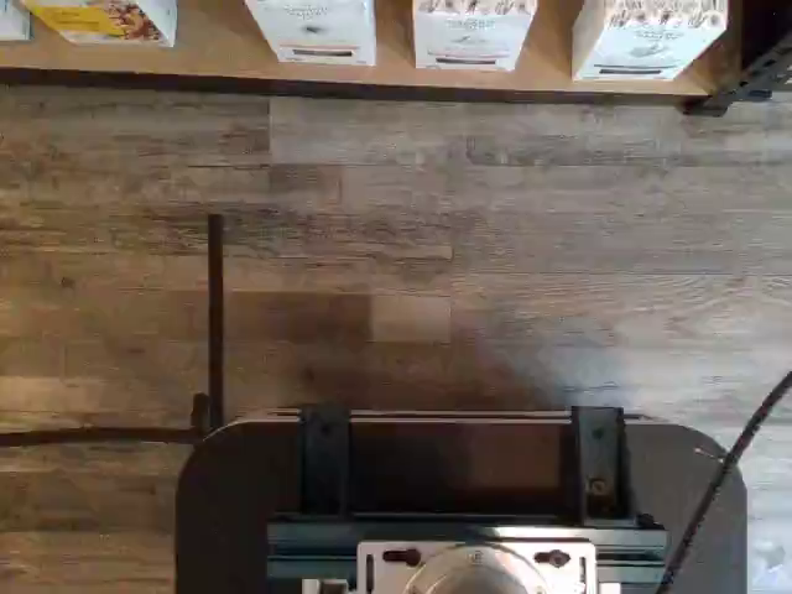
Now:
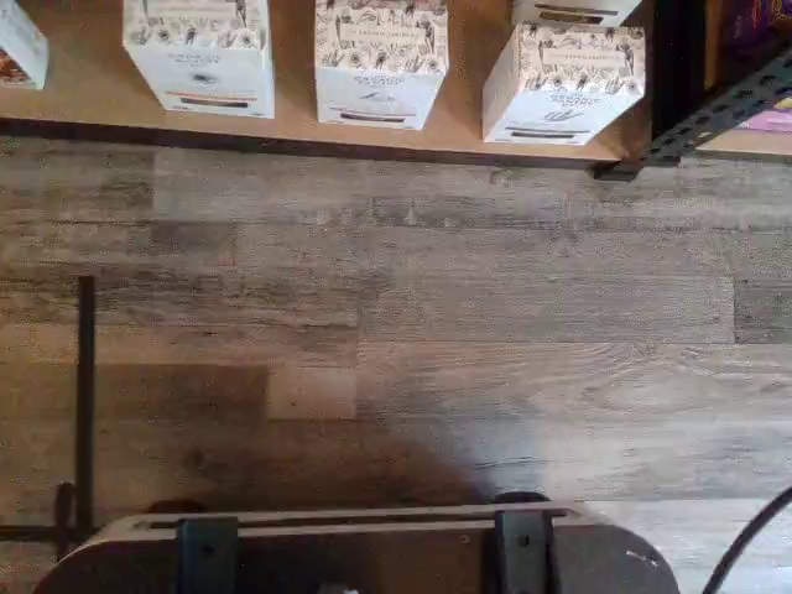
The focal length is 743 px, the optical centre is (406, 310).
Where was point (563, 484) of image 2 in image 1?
[647, 407]
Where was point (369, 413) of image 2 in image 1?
[461, 338]
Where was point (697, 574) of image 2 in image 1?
[775, 495]
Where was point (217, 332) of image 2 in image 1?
[326, 264]
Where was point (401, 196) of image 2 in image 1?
[493, 136]
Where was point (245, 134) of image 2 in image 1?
[350, 81]
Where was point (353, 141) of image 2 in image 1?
[448, 85]
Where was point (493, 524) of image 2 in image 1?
[570, 420]
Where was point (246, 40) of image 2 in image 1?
out of view
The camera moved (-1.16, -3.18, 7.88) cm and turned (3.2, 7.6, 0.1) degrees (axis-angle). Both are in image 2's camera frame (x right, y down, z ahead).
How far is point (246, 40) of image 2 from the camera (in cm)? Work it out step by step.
In image 1: out of view, so can't triangulate
Depth by eye ≈ 66.4 cm
